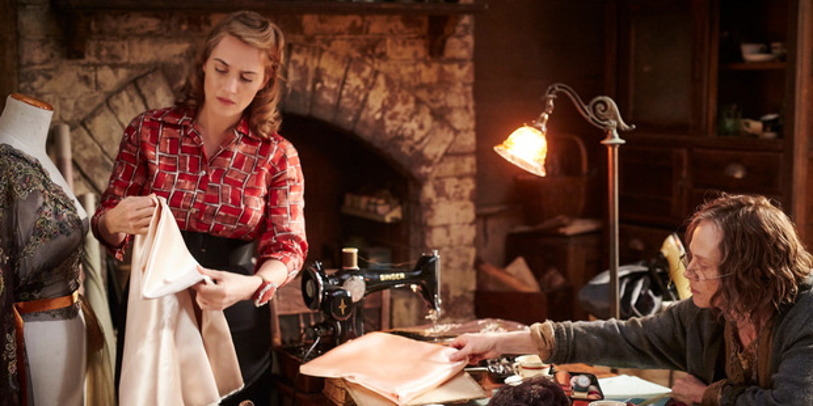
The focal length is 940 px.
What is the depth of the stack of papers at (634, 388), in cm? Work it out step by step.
Edge pixels: (601, 389), (668, 387)
True size ≈ 17.3 cm
Size in the image = √((668 - 601)² + (389 - 387)²) = 67 px
Distance = focal length · true size / size in the image = 940 · 17.3 / 67 = 242.7 cm
